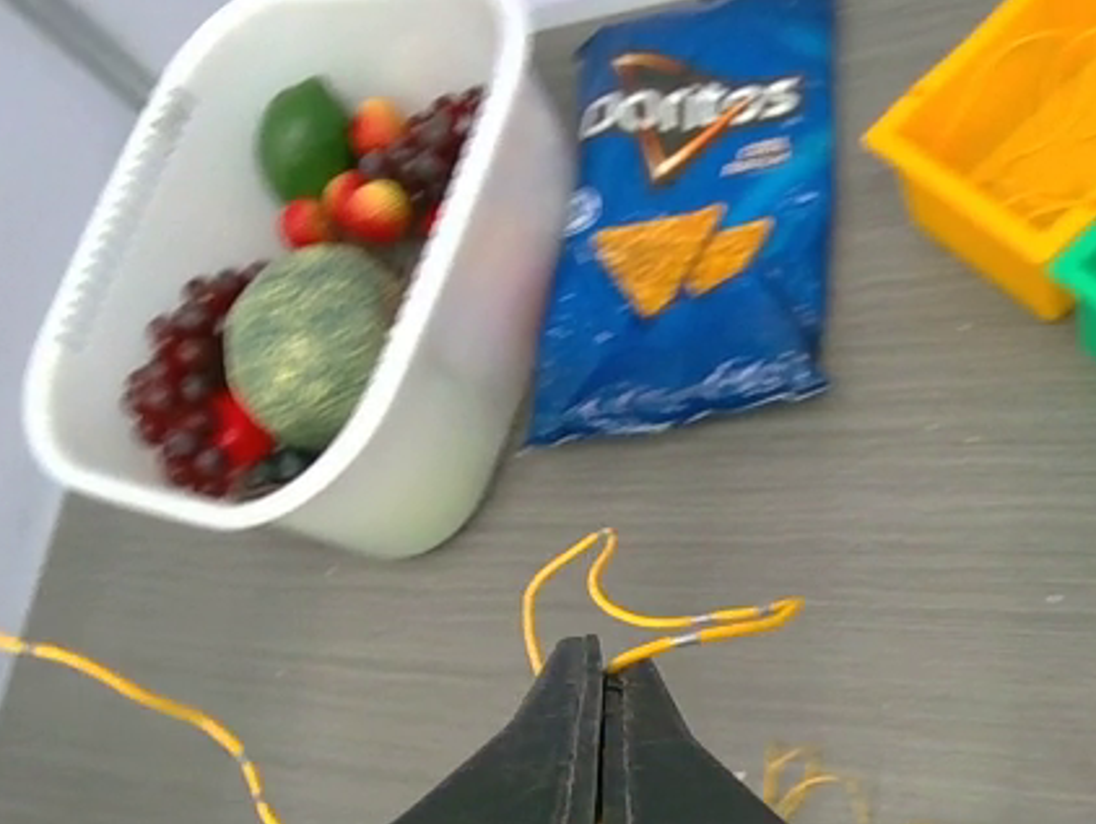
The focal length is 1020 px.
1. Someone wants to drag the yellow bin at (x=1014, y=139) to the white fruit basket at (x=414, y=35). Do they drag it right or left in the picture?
left
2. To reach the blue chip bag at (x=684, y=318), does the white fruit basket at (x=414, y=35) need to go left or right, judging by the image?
right
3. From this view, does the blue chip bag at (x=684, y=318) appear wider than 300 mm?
no
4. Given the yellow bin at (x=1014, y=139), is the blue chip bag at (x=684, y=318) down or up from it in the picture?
down
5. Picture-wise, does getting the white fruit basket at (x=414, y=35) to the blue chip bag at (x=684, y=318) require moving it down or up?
down
